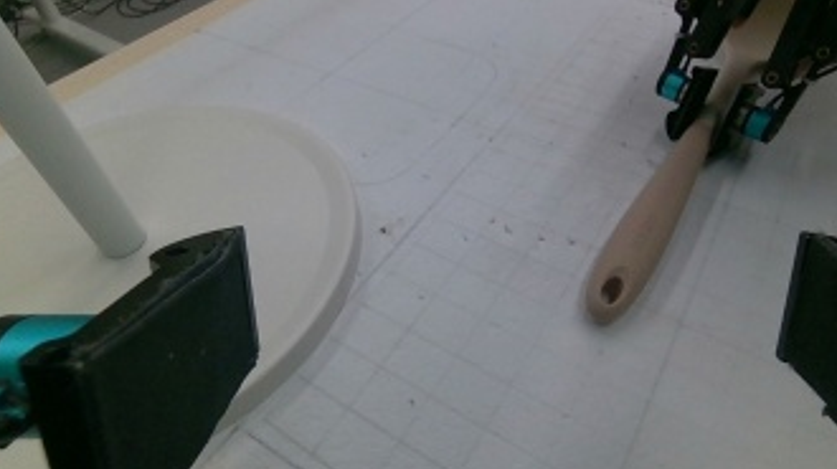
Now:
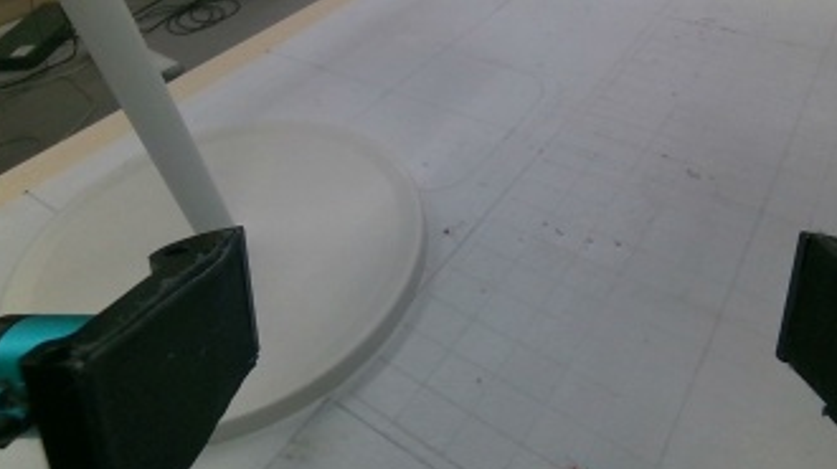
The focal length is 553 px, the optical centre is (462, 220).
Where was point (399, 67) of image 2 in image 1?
[341, 48]
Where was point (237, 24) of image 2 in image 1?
[192, 6]
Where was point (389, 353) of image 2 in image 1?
[311, 372]
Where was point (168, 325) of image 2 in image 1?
on the gripper
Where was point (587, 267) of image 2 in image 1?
[537, 269]
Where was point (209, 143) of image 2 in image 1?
[120, 132]
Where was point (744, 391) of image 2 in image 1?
[706, 408]
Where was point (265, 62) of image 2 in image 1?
[193, 42]
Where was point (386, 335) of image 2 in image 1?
[309, 351]
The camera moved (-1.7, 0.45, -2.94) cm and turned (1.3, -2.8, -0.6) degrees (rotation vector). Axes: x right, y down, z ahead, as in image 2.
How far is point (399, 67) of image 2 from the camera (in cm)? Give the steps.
Match in image 1: (341, 48)
Lens distortion: small
Without the rotation = (341, 48) rotated by (-1.3, 2.8, 0.6) degrees = (371, 62)
Disparity in x = 371 - 399 = -28 px
Pixels from centre = 371 - 462 = -91 px
Depth = (focal length * move right - pixels from centre * move ahead) / disparity = (553 * (-1.7) - (-91) * (-2.94)) / (-28) = (-940.1 - 267.54) / (-28) = -1207.64 / (-28) = 43.1 cm
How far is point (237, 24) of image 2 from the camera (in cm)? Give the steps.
Match in image 1: (192, 6)
Lens distortion: small
Without the rotation = (192, 6) rotated by (-1.3, 2.8, 0.6) degrees = (229, 22)
Disparity in x = 229 - 237 = -8 px, too small to triangulate
Depth ~ 191.8 cm
